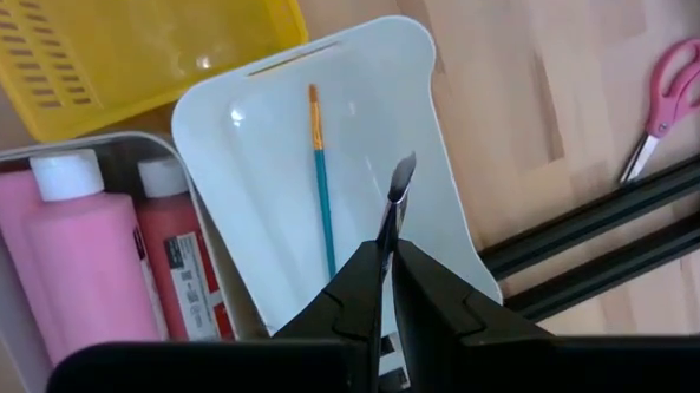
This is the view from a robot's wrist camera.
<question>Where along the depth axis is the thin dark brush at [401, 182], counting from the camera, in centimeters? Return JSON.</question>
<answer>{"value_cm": 10.9}</answer>
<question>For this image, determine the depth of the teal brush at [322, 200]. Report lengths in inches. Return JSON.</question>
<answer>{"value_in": 11.0}</answer>
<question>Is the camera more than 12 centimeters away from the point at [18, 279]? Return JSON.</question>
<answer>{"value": true}</answer>
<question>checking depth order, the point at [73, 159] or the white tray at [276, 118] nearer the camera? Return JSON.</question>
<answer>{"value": "point at [73, 159]"}</answer>
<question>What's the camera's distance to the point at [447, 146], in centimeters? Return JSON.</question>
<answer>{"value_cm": 29.0}</answer>
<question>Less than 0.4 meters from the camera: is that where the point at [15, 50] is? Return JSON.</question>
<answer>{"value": true}</answer>
